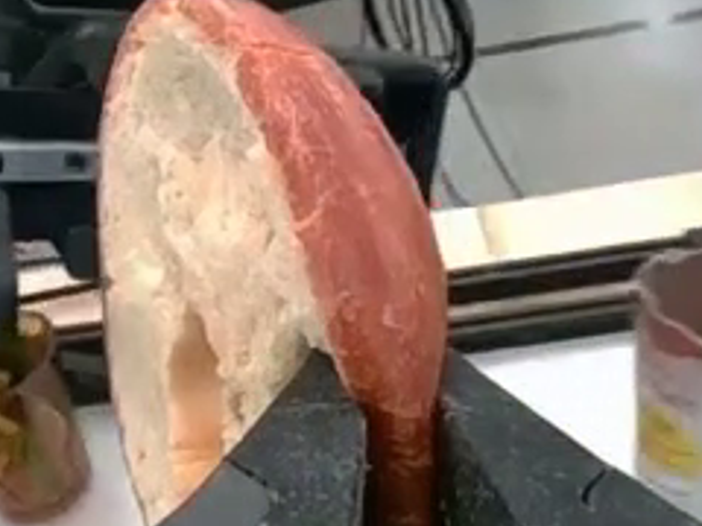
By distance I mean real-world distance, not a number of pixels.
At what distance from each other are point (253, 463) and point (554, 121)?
2925mm

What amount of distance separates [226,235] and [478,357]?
2.019 feet

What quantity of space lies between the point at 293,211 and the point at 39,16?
6.67 inches

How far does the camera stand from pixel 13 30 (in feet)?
0.798

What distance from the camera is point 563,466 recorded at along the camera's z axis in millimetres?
76

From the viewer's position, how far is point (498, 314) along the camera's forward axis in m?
0.738

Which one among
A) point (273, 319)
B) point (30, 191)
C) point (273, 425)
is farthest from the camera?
point (30, 191)

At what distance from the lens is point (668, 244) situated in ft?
2.580

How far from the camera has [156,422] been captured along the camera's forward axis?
158 mm

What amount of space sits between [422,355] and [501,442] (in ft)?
0.049

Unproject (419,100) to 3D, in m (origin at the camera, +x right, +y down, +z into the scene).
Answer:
(0.019, -0.045, 0.262)

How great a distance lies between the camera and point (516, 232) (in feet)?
2.747

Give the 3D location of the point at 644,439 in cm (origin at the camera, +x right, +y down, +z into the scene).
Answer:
(10.2, 6.1, 33.7)

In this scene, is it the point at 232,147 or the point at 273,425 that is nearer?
the point at 273,425

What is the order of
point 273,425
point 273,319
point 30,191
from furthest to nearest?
point 30,191 > point 273,319 > point 273,425

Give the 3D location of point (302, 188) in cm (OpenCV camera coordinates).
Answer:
(-0.5, -0.8, 9.8)

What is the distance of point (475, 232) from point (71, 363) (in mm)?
366

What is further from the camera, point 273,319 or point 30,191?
point 30,191

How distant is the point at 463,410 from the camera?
0.290 feet

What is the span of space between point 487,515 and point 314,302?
0.092ft

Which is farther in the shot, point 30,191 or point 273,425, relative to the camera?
point 30,191

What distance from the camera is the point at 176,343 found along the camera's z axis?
14.8 centimetres

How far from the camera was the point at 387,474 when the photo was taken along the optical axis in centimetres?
9.1
